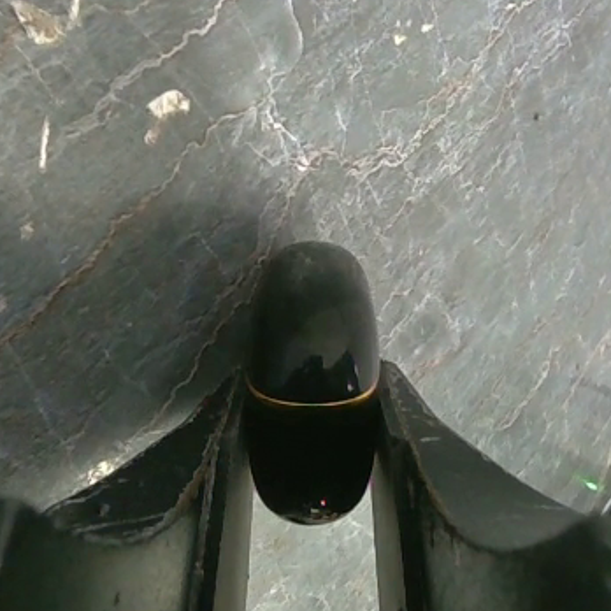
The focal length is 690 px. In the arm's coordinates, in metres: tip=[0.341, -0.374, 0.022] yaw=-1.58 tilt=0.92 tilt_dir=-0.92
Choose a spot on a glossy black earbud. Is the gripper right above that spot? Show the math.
Glossy black earbud: pixel (309, 416)
Going straight down, the gripper lands at: (273, 355)
Gap right in the image ≈ -0.022 m (as if seen from straight overhead; perspective puts the point's pixel right of the landing spot)
Gap up in the image ≈ 0.008 m (as if seen from straight overhead; perspective puts the point's pixel below the landing spot)
Image right, in the arm's axes = (cos(yaw), sin(yaw)) = (cos(-1.58), sin(-1.58)) = (-0.009, -1.000)
Image up, in the arm's axes = (-sin(yaw), cos(yaw)) = (1.000, -0.009)
Move = gap right · image right + gap up · image up = -0.022 · (-0.009, -1.000) + 0.008 · (1.000, -0.009) = (0.008, 0.022) m
New position = tip + move = (0.341, -0.374) + (0.008, 0.022) = (0.349, -0.352) m
Distance to move = √(0.008² + 0.022²) = 0.023 m
Lined up (within 0.02 m)? 0.023 ≥ 0.02, so no
